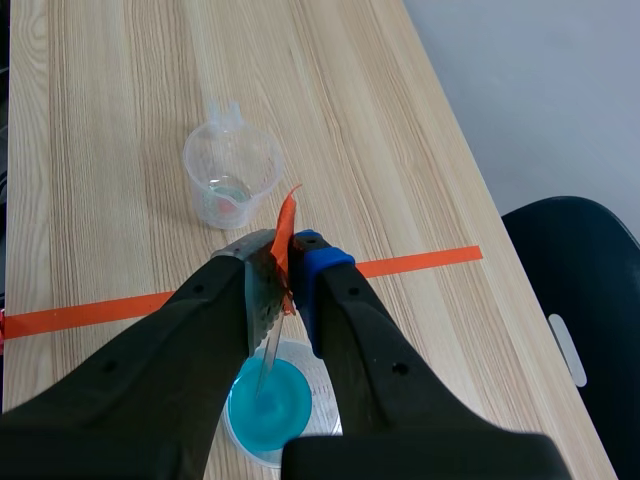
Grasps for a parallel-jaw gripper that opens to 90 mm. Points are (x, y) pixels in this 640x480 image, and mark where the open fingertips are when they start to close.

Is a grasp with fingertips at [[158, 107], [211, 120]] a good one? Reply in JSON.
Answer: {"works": false, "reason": "misses"}

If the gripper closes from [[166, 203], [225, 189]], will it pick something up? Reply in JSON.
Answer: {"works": true}

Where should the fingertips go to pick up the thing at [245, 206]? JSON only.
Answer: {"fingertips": [[172, 148], [218, 146]]}

